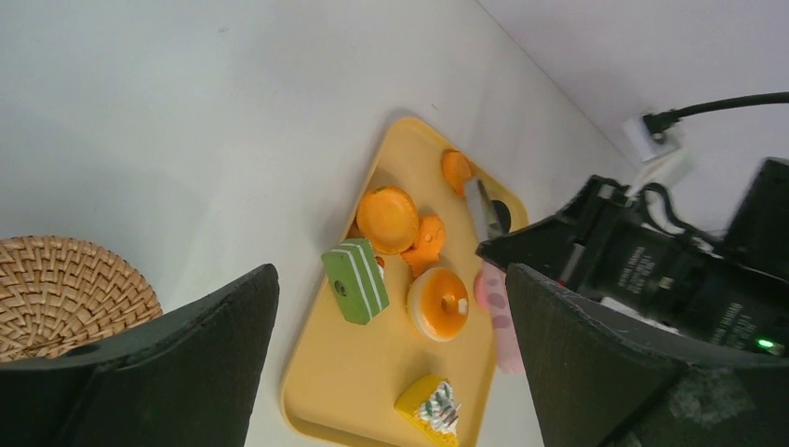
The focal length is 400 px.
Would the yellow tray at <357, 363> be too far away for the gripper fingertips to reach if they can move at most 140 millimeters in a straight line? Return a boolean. true
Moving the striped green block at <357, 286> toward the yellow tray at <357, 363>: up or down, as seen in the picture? down
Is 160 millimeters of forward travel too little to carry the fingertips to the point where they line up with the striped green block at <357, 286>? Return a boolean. false
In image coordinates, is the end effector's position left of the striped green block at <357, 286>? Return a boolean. false
